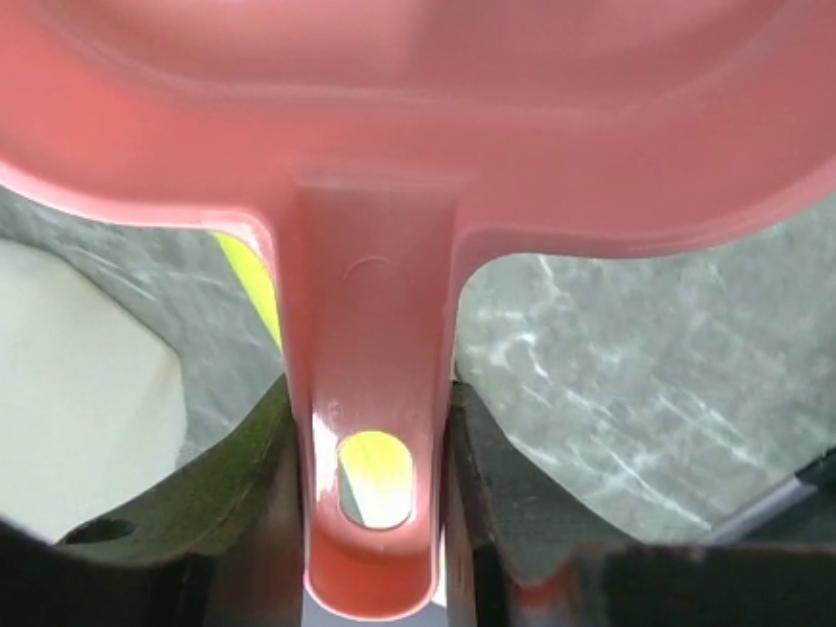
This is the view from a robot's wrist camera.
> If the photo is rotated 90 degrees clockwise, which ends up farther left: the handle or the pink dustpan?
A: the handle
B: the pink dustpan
A: the handle
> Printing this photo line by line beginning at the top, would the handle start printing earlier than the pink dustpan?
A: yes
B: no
B: no
